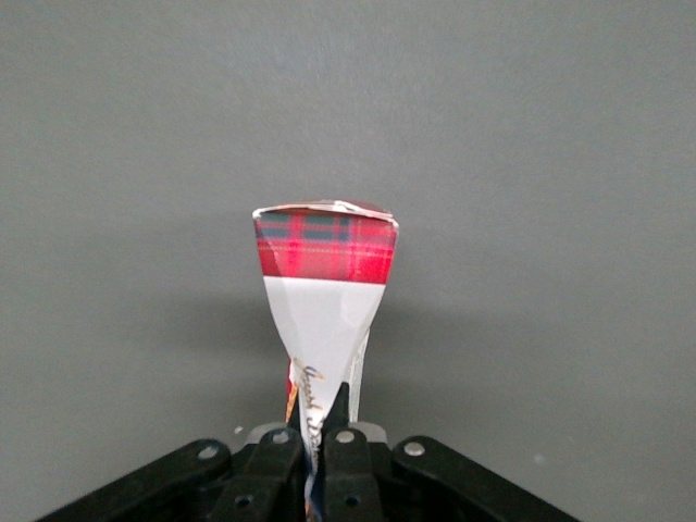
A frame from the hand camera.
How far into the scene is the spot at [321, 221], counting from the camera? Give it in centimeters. About 13.3 centimeters
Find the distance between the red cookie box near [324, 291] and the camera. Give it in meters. About 0.132 meters
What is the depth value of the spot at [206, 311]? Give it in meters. About 0.263 meters
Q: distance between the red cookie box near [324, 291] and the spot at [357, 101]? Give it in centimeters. About 15.5 centimeters
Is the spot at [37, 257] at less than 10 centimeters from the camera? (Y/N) N
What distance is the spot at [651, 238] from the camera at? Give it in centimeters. About 26.7 centimeters
